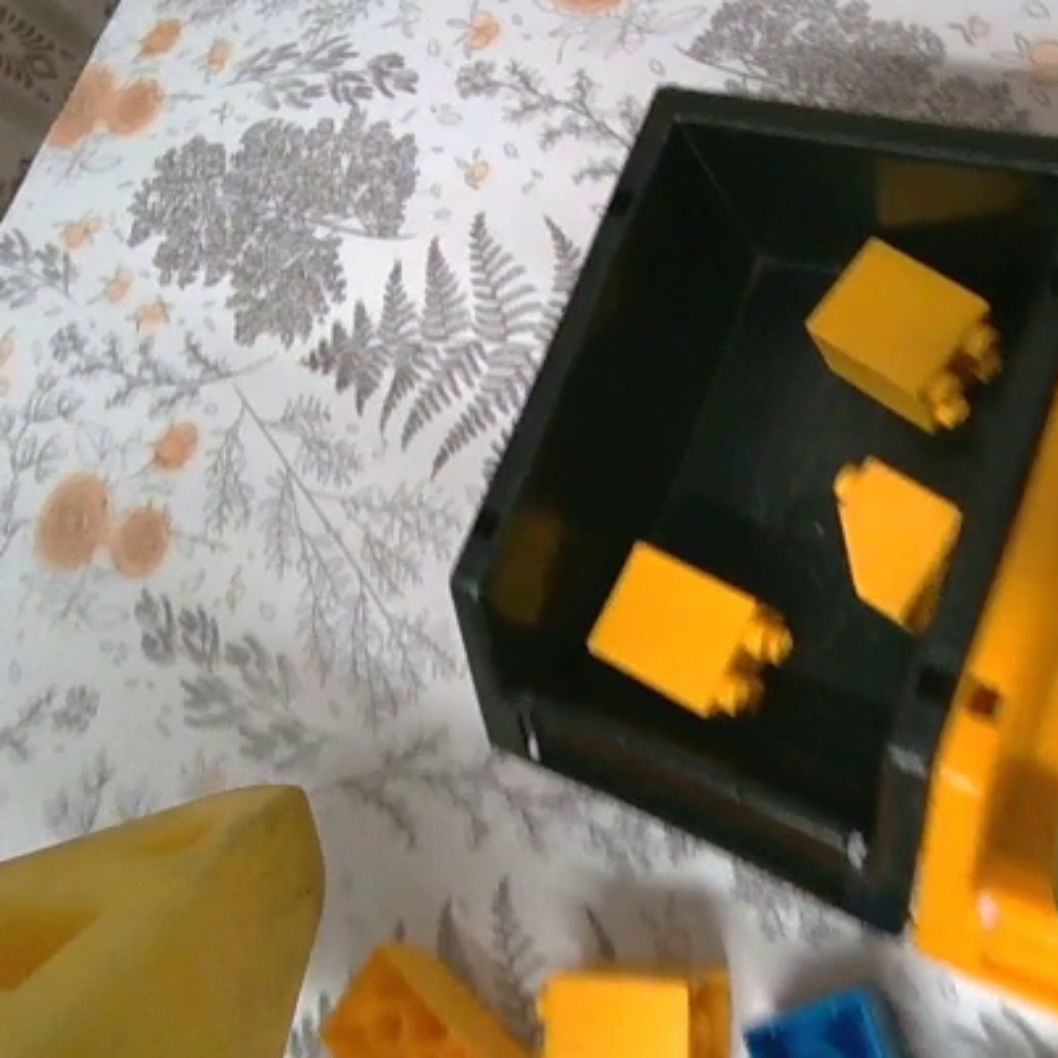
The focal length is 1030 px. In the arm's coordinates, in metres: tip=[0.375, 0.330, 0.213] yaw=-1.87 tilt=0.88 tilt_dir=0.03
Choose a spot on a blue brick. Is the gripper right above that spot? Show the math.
Blue brick: pixel (844, 1030)
Where the gripper would land: (917, 833)
Offset right in the picture ≈ -0.029 m
Offset up in the picture ≈ -0.044 m
Picture right, in the arm's axes = (cos(yaw), sin(yaw)) = (cos(-1.87), sin(-1.87)) = (-0.295, -0.956)
Picture up, in the arm's axes = (-sin(yaw), cos(yaw)) = (0.956, -0.295)
Move = offset right * picture right + offset up * picture up = -0.029 * (-0.295, -0.956) + (-0.044) * (0.956, -0.295) = (-0.034, 0.041) m
Goal = tip + move = (0.375, 0.330) + (-0.034, 0.041) = (0.341, 0.371) m
Distance to move = sqrt((-0.034)^2 + 0.041^2) = 0.053 m
Lined up (within 0.02 m)? 0.053 >= 0.02, so no
